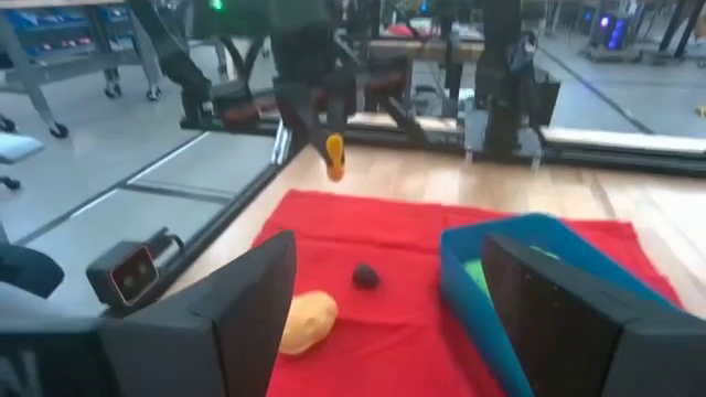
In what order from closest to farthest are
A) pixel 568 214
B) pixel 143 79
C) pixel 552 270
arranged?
1. pixel 552 270
2. pixel 568 214
3. pixel 143 79

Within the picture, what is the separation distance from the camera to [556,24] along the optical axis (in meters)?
4.52

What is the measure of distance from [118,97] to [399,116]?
14.697 ft

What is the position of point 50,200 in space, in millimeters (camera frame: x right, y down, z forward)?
(-1818, 20, 2125)

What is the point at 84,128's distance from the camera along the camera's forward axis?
3.19 m

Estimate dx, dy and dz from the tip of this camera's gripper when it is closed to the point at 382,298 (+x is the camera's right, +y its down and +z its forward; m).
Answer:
(0.020, 0.081, 0.241)

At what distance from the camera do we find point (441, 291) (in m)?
0.35

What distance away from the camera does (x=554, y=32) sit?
4.54m

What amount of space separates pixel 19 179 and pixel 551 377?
3.23 metres

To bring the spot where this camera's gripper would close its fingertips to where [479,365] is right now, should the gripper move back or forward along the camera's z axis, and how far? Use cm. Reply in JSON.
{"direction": "forward", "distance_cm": 17.7}

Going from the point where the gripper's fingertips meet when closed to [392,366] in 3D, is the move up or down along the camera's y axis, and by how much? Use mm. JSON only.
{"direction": "down", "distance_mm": 118}

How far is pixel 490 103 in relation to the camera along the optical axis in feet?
1.97

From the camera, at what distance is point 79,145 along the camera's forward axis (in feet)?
9.41

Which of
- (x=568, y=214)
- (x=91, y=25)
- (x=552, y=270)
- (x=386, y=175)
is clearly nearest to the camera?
(x=552, y=270)

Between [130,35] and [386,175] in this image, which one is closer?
[386,175]

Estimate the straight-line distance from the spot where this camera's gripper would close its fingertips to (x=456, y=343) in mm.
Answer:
235

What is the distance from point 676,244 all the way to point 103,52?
458.9 cm

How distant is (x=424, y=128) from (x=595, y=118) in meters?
3.18

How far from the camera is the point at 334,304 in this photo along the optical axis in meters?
0.30

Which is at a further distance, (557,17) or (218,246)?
(557,17)

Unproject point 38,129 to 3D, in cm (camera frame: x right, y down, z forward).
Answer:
(-275.9, -59.3, 310.0)

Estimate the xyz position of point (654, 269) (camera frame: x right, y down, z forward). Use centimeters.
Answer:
(32.6, 7.8, 37.8)

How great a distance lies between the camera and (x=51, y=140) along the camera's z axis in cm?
293.7

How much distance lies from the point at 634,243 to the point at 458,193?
0.22m

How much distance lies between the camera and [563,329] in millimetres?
73

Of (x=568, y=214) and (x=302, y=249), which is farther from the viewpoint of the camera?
(x=568, y=214)

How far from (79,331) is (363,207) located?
1.498 feet
